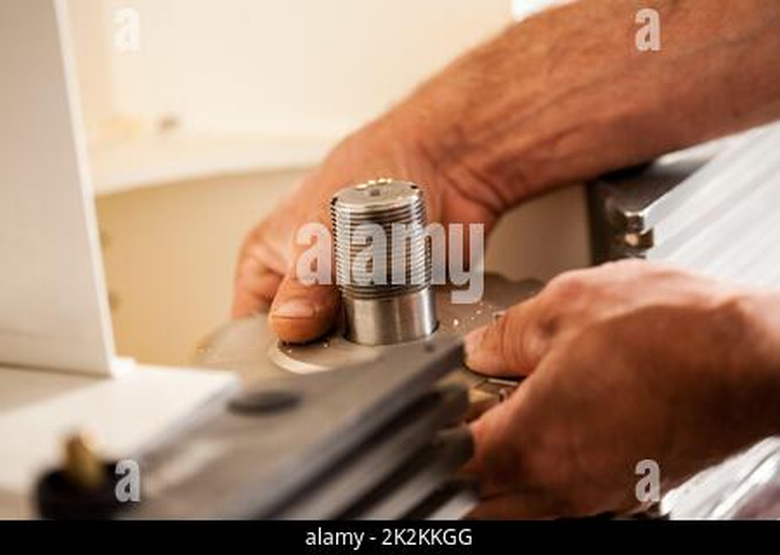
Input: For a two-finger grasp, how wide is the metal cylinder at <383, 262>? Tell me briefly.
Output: To grasp the metal cylinder at <383, 262>, the gripper must open about 3.6cm.
